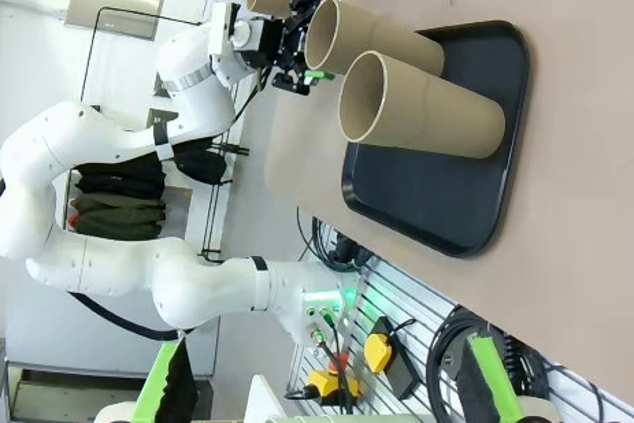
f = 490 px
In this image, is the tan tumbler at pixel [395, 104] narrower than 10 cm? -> Yes.
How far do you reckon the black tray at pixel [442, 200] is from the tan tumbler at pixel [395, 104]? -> Approximately 194 mm.
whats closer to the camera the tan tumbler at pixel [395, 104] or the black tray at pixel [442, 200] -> The tan tumbler.
